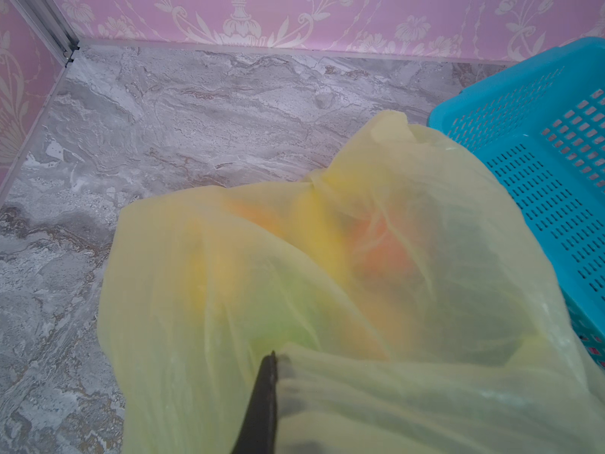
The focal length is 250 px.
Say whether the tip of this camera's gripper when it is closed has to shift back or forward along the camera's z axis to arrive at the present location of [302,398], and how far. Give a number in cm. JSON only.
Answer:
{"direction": "back", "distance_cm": 2.5}

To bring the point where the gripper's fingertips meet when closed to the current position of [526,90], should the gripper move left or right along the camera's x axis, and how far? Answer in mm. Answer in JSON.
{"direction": "right", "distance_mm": 268}

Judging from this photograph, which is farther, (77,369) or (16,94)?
(16,94)

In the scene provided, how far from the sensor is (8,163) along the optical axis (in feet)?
1.142

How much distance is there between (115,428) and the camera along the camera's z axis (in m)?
0.225

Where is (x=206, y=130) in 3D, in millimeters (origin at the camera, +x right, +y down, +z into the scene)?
(-139, -129, 352)

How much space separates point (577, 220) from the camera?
353 mm

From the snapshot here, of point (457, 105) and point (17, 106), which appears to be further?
point (17, 106)

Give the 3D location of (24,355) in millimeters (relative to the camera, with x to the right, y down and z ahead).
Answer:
(-285, 124, 235)

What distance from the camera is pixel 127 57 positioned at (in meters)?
0.388

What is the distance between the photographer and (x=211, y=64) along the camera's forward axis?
397 mm

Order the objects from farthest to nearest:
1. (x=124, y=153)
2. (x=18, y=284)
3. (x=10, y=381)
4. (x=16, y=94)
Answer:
1. (x=16, y=94)
2. (x=124, y=153)
3. (x=18, y=284)
4. (x=10, y=381)

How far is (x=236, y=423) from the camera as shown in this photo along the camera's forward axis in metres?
0.111

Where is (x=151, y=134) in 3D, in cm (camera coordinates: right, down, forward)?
(-21.6, -12.3, 34.1)

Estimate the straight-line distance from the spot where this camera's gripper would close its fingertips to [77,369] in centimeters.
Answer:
27.4

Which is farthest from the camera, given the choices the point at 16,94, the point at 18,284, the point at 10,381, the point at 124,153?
the point at 16,94

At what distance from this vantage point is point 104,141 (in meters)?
0.330

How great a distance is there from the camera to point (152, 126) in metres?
0.346

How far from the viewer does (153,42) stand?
0.406m

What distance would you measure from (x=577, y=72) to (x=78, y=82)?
0.682 m

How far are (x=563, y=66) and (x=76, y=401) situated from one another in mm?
623

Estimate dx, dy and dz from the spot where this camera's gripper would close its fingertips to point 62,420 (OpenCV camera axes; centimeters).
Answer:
(-21.8, 12.3, 12.8)

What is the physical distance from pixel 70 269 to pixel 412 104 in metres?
0.501

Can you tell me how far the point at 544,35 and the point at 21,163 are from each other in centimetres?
80.1

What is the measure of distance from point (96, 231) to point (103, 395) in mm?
168

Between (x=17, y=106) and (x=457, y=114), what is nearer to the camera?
(x=457, y=114)

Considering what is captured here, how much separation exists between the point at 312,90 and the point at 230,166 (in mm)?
176
